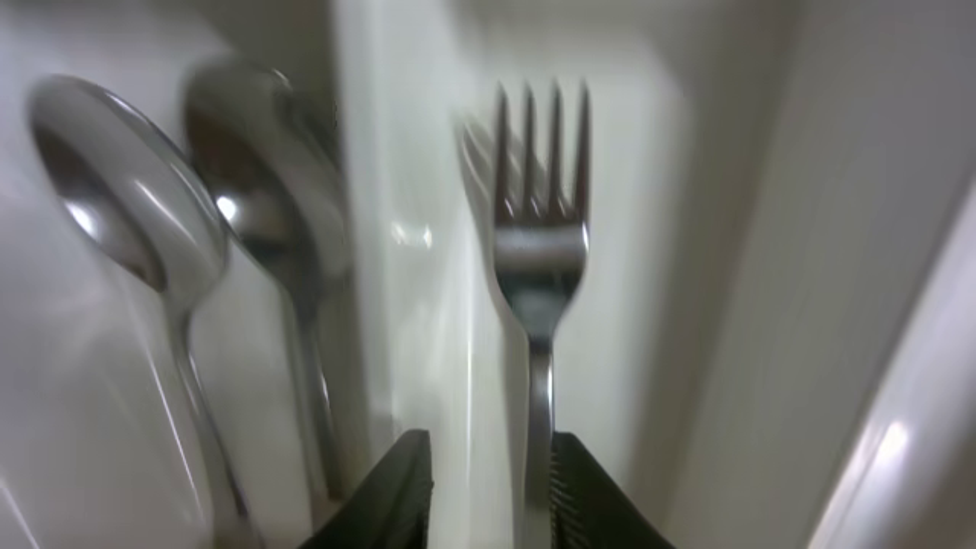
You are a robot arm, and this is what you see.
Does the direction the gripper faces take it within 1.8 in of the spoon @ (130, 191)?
No
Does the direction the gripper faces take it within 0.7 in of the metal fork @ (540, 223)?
No
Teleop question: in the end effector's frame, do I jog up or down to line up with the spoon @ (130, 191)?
up
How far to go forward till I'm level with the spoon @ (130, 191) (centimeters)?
4.6
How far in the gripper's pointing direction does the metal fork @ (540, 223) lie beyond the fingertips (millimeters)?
56
